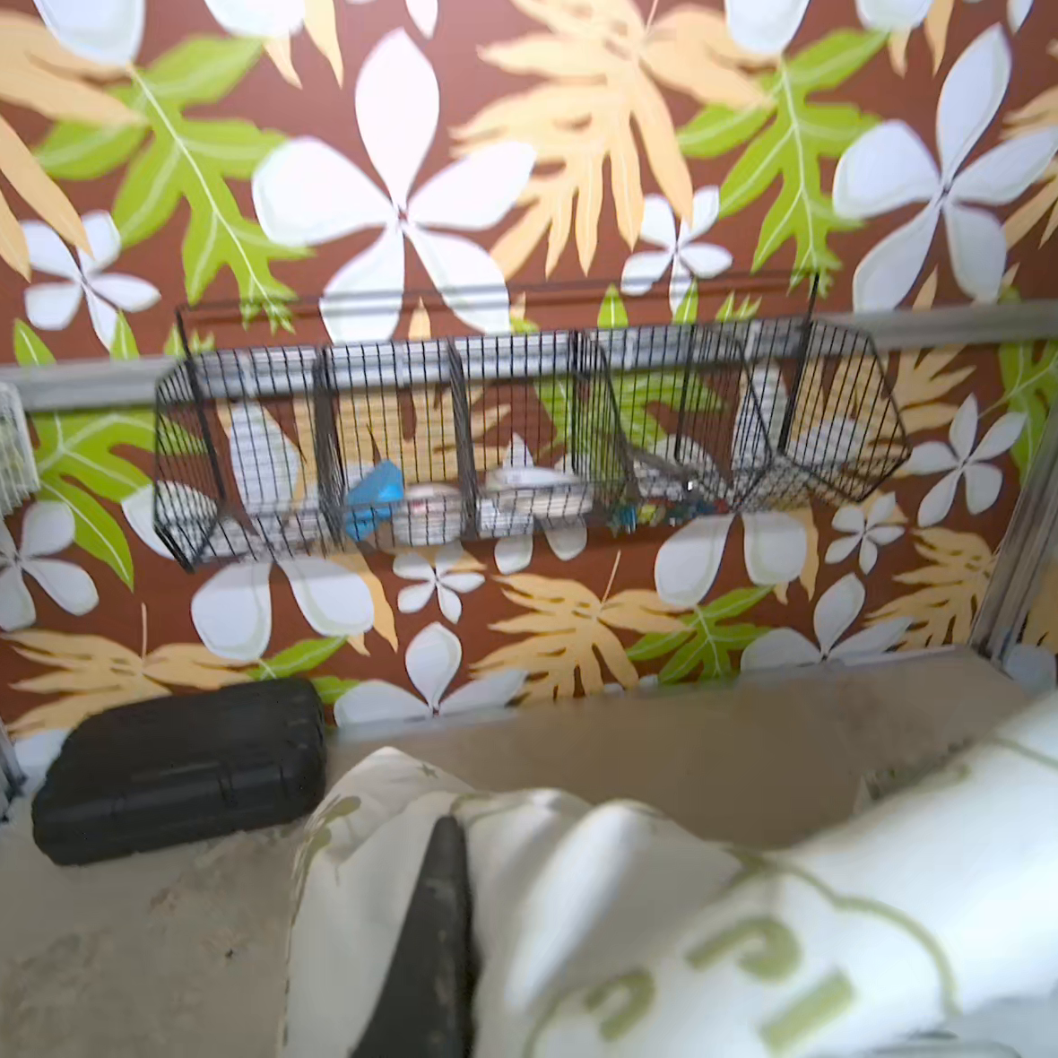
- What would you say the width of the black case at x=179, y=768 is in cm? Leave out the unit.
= 14.0
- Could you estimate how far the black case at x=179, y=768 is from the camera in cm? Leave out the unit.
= 55.2
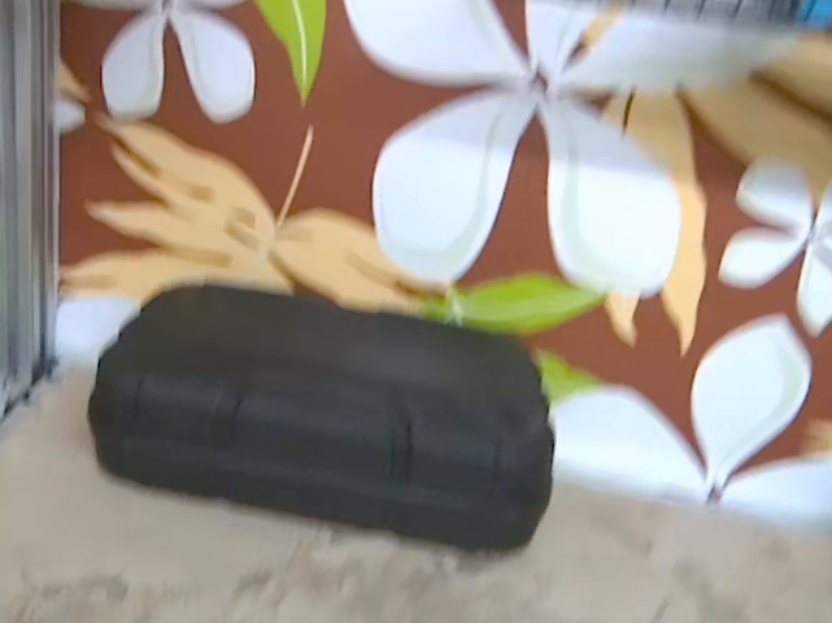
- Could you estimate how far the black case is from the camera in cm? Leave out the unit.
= 44.6
